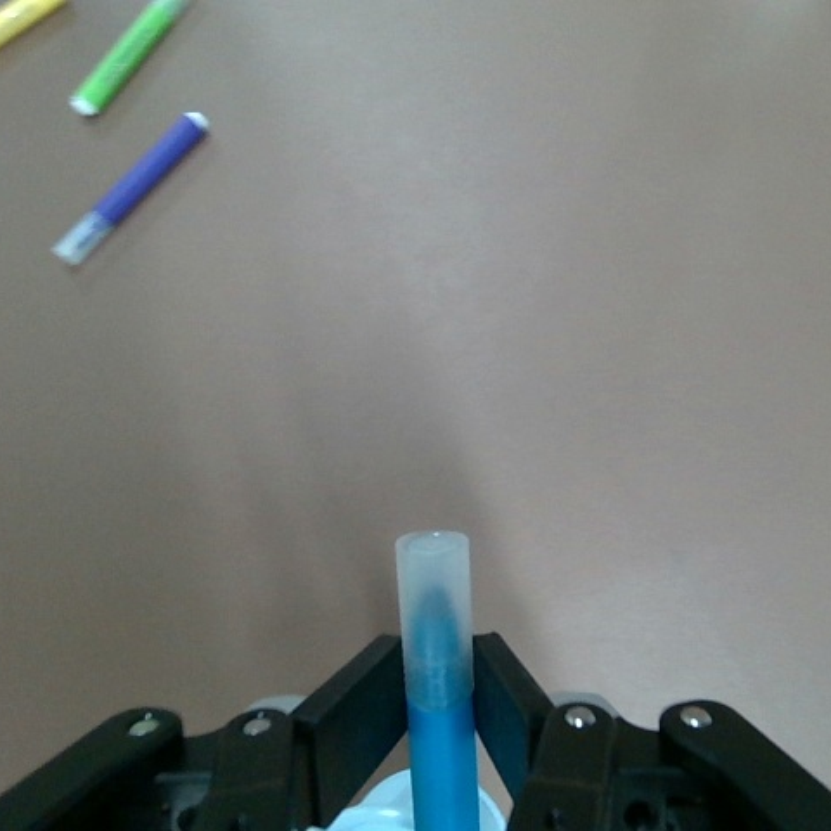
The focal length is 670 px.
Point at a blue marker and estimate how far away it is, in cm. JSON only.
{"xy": [440, 693], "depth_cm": 13.7}
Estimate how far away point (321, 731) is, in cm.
11.3
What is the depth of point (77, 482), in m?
0.39
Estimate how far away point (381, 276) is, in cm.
41.3
